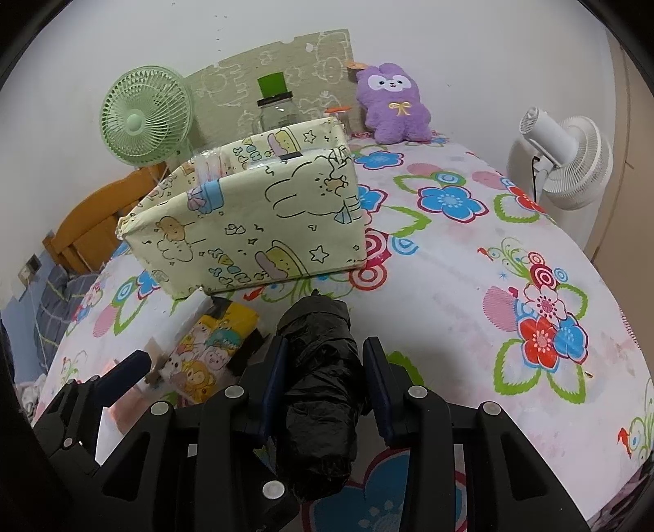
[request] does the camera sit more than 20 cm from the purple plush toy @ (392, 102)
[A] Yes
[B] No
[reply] [A]
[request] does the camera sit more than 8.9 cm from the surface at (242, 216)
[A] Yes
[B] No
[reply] [A]
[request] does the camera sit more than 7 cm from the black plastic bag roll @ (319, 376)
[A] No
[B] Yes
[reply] [B]
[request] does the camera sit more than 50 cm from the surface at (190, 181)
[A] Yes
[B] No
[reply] [B]
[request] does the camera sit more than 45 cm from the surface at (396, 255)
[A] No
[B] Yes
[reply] [A]
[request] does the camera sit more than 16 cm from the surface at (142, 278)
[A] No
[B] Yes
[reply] [B]
